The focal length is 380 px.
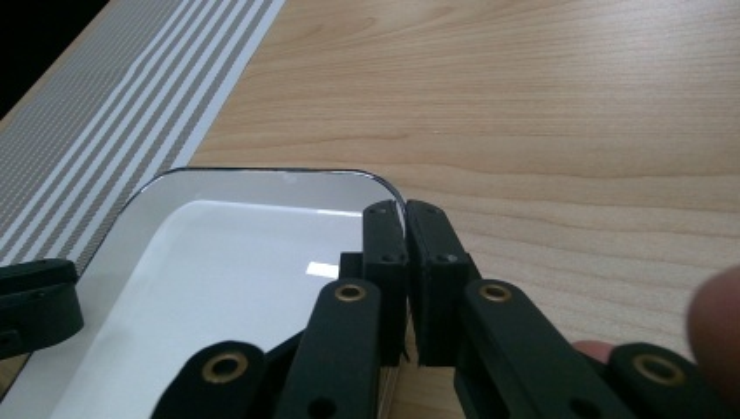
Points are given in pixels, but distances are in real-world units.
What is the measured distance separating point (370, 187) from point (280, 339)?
64 millimetres

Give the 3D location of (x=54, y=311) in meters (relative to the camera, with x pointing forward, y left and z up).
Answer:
(0.148, 0.123, -0.040)

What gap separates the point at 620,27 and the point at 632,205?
3.65 inches

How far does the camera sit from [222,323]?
0.512 feet

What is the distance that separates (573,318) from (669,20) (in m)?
0.139

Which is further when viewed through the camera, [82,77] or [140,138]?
[82,77]

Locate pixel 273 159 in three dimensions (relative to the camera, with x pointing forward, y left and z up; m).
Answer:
(0.209, 0.053, 0.027)

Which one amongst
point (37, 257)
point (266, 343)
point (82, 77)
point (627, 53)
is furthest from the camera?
point (82, 77)

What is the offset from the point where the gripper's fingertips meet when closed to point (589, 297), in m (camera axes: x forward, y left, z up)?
(0.007, -0.061, -0.022)

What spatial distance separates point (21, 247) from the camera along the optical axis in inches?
10.13

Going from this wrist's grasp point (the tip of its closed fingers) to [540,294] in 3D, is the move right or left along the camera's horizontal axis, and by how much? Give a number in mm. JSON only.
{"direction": "right", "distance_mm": 48}

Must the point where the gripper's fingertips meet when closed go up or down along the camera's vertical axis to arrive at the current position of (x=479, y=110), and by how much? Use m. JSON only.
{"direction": "up", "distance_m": 0.052}

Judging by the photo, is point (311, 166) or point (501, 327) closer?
point (501, 327)

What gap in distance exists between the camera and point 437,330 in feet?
0.250

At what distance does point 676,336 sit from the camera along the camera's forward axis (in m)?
0.107

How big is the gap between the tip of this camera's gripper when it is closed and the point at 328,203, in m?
0.057

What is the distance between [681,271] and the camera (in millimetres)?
114

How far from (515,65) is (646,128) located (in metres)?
0.064

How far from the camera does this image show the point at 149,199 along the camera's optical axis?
0.616 ft

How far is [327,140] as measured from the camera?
0.200 metres

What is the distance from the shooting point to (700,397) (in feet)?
0.162

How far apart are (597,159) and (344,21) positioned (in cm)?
18.5

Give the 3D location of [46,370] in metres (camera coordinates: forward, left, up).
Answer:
(0.161, 0.138, -0.069)

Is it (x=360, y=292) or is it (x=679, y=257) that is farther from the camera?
(x=679, y=257)

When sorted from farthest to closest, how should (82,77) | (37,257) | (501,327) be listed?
(82,77) > (37,257) > (501,327)

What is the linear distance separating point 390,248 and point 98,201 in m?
0.251

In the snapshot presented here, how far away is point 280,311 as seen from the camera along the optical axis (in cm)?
14.6
